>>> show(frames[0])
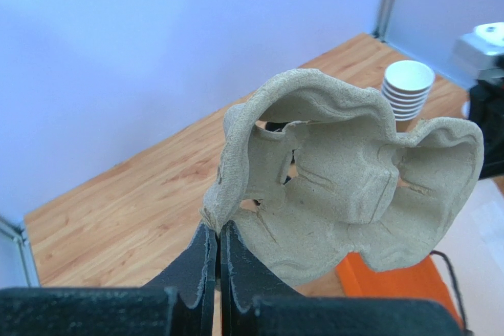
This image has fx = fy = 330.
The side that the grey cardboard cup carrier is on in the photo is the right.
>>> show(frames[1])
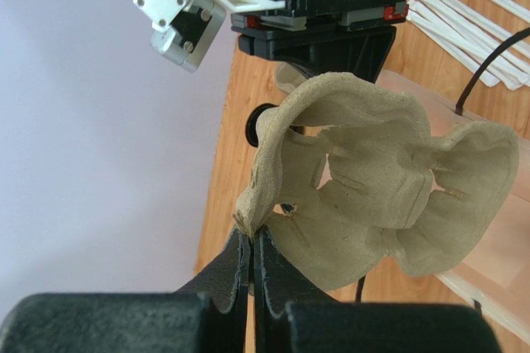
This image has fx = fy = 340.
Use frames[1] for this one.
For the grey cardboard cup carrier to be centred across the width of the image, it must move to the left.
